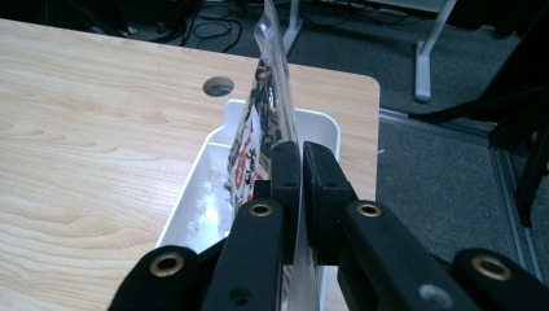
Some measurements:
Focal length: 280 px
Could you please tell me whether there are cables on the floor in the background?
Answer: Yes, there are.
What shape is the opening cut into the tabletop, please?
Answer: Round
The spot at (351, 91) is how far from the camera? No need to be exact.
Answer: I'd estimate 0.44m.
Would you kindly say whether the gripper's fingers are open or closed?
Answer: Closed on a thin package
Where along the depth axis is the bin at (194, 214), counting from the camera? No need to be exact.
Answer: Close to 0.30m.
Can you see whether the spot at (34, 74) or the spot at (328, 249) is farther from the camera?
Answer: The spot at (34, 74) is the farther one.
